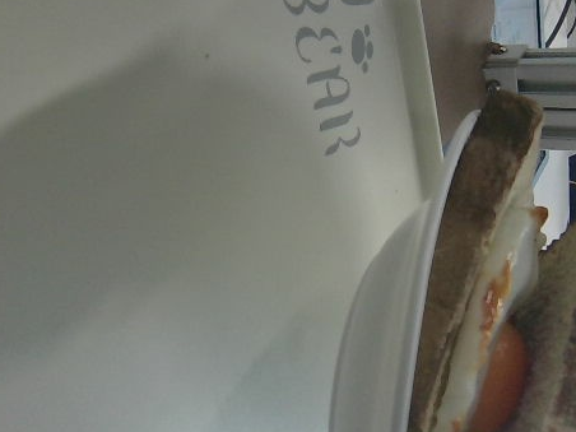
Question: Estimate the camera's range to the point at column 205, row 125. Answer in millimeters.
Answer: about 191 millimeters

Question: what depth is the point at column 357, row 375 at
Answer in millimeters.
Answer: about 153 millimeters

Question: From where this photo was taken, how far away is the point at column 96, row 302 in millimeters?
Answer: about 166 millimeters

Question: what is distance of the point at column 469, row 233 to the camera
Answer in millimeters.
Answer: about 152 millimeters

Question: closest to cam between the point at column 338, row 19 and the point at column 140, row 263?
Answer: the point at column 140, row 263

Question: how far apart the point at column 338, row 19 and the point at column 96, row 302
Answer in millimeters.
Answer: about 149 millimeters

